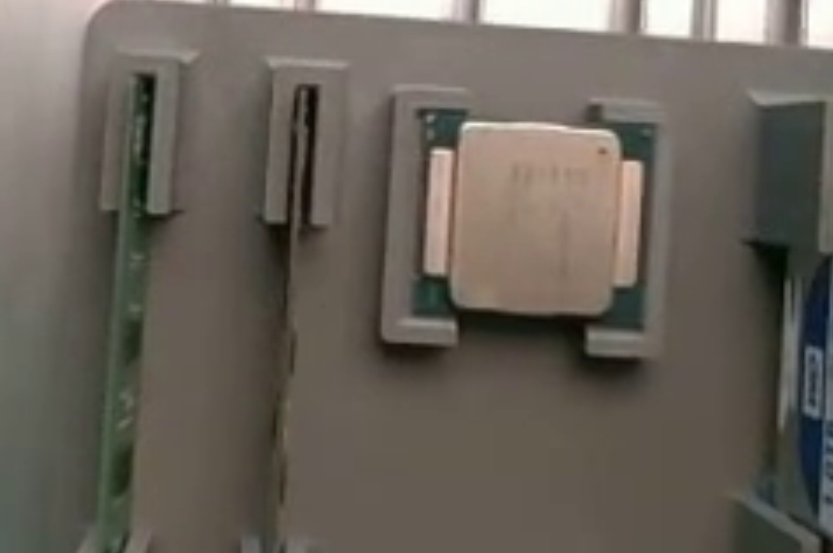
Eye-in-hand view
Hey, how wide's the square silver processor seen at 533,187, in millimeters? Roughly is fine. Answer in JSON.
=> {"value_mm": 37}
